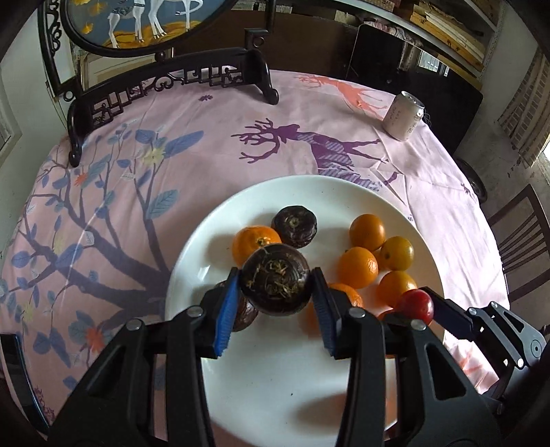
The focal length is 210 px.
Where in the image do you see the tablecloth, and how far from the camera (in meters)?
[213, 144], 0.258 meters

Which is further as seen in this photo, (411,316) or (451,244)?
(451,244)

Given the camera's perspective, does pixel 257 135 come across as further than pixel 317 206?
Yes

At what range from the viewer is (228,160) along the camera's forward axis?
24.5 cm

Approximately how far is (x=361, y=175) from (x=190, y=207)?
21.4 centimetres

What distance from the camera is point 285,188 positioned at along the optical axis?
19.9cm

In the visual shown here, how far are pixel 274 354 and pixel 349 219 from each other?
15.0 centimetres

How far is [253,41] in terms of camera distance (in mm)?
280

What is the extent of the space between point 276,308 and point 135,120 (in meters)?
0.37

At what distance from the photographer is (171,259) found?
178 millimetres

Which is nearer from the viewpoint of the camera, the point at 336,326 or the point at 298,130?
the point at 336,326

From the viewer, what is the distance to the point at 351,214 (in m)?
0.21

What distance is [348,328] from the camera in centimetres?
7.2

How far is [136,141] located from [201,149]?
114mm

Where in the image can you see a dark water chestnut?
[275,282]

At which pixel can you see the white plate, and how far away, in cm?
(281,385), 13.0 cm

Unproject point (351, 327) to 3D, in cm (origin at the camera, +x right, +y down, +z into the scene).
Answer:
(3.0, 4.3, 7.2)

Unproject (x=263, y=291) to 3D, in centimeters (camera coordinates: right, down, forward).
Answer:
(-0.6, 3.8, 10.4)

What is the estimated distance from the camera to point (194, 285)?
0.15 metres

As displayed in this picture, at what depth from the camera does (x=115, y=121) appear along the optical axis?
273 millimetres
